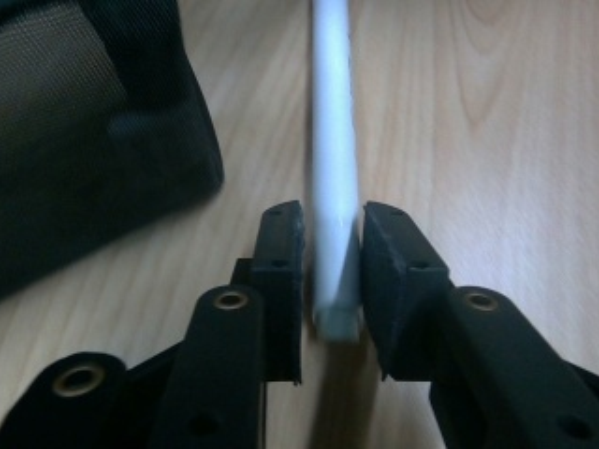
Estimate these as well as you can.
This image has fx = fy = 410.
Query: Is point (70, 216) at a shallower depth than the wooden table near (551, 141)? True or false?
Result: true
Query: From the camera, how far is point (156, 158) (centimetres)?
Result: Maybe 10.5 cm.
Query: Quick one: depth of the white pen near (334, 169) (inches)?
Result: It's about 4.2 in away.
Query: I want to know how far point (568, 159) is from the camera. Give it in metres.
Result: Close to 0.122 m.
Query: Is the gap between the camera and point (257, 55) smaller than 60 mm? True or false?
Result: false
